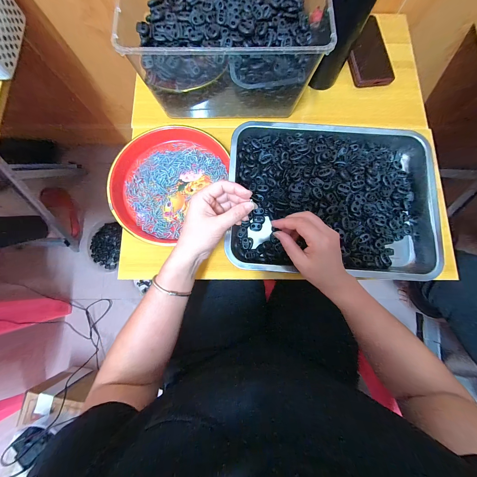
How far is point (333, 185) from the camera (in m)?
0.328
